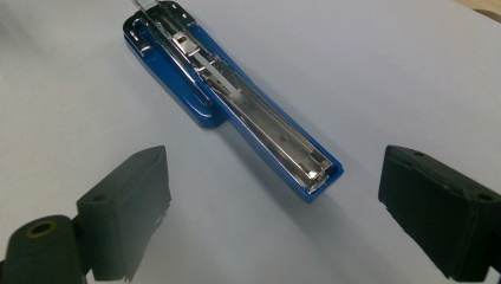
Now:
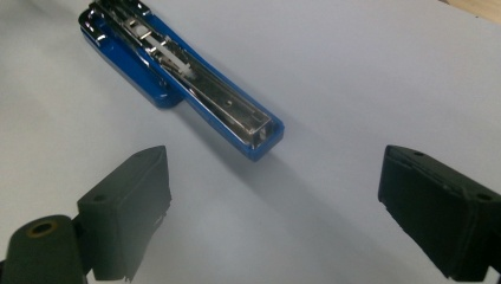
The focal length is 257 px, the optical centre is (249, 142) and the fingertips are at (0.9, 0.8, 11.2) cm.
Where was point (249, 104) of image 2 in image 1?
[306, 142]
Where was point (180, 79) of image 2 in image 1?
[230, 105]
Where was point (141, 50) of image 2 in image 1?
[188, 67]
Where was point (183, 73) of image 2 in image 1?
[234, 99]
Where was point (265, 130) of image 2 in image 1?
[323, 174]
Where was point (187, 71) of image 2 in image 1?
[238, 96]
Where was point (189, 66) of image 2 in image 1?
[240, 91]
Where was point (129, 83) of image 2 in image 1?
[171, 97]
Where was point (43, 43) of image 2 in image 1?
[87, 49]
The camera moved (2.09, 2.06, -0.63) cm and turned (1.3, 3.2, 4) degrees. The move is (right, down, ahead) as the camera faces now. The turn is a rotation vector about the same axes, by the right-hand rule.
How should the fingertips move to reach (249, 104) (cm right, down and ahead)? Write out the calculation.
Same point in image 1: (306, 142)
Lens distortion: small
With the camera's turn undone = (306, 142) rotated by (-1.3, -3.2, -4) degrees = (291, 144)
Parallax in x = 291 - 249 = 42 px
Pixels from centre = 291 - 249 = 42 px
Depth = (focal length · move right - pixels from centre · move ahead) / parallax = (257 · 2.09 - 42 · (-0.63)) / 42 = (537.13 - (-26.46)) / 42 = 563.59 / 42 = 13.4 cm
Right of the camera = (x - centre x) · depth / focal length = (249 - 249) · 13.4 / 257 = 0.0 cm
Down from the camera = (y - centre y) · depth / focal length = (104 - 142) · 13.4 / 257 = -2.0 cm
From the fingertips = (right, down, depth) - fingertips = (0.0, -2.0, 13.4) - (0.9, 0.8, 11.2) = (-0.9, -2.8, 2.2) cm
Is that point where the fingertips would close? no
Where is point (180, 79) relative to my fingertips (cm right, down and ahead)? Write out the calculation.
Same point in image 1: (230, 105)
Lens distortion: small
With the camera's turn undone = (230, 105) rotated by (-1.3, -3.2, -4) degrees = (213, 113)
Parallax in y = 113 - 79 = 34 px
Pixels from centre = 113 - 142 = -29 px
Depth = (focal length · move down - pixels from centre · move ahead) / parallax = (257 · 2.06 - (-29) · (-0.63)) / 34 = (529.42 - 18.27) / 34 = 511.15 / 34 = 15.0 cm
Right of the camera = (x - centre x) · depth / focal length = (180 - 249) · 15.0 / 257 = -4.0 cm
Down from the camera = (y - centre y) · depth / focal length = (79 - 142) · 15.0 / 257 = -3.7 cm
From the fingertips = (right, down, depth) - fingertips = (-4.0, -3.7, 15.0) - (0.9, 0.8, 11.2) = (-4.9, -4.5, 3.8) cm
Is that point where the fingertips would close? no
